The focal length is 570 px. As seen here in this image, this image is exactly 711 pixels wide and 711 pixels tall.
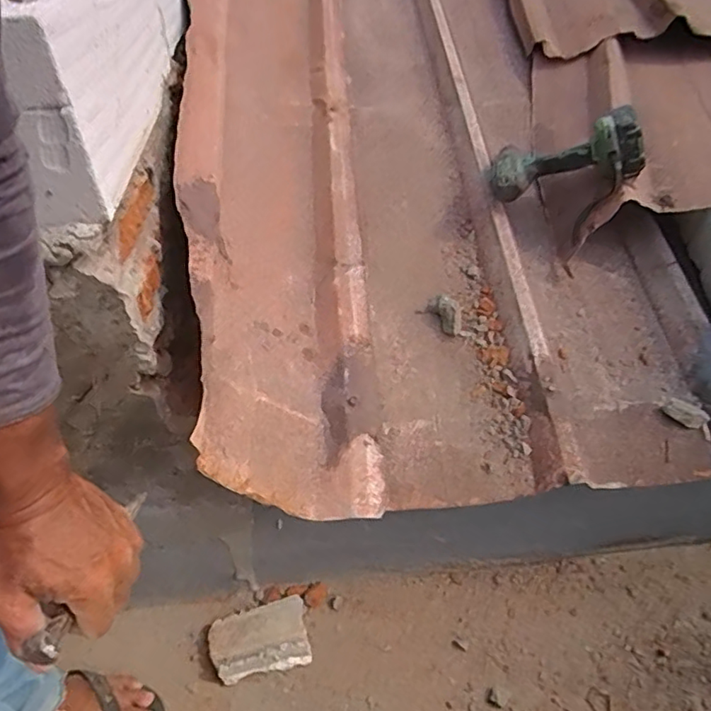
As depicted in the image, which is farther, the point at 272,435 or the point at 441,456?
the point at 441,456

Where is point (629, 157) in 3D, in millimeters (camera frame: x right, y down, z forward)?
(394, -284, 813)

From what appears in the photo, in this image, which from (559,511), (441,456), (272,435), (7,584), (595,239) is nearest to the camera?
(7,584)

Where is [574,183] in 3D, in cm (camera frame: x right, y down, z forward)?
(35.1, -27.6, 91.1)

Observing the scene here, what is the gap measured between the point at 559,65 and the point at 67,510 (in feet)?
3.99

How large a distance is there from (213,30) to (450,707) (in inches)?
44.95

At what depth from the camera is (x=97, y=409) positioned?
61.8cm

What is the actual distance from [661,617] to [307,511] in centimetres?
56.8

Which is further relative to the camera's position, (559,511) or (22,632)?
(559,511)

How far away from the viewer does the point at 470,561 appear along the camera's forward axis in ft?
2.88

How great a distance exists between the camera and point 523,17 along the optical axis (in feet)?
4.16

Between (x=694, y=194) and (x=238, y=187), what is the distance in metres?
0.70

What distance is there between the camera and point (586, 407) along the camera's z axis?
76.5cm

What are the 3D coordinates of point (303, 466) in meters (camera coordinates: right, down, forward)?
(-0.063, 0.133, 0.677)

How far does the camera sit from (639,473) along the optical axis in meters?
0.72

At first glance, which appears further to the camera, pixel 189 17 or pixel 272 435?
pixel 189 17

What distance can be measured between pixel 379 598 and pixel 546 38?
1.14 meters

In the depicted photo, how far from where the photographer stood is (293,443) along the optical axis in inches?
26.59

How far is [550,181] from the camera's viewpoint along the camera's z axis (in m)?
0.96

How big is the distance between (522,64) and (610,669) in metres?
1.16

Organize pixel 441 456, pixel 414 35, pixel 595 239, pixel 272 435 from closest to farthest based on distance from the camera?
pixel 272 435, pixel 441 456, pixel 595 239, pixel 414 35

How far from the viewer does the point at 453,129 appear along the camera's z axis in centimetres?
108.9

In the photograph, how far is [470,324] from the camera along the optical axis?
0.83 metres
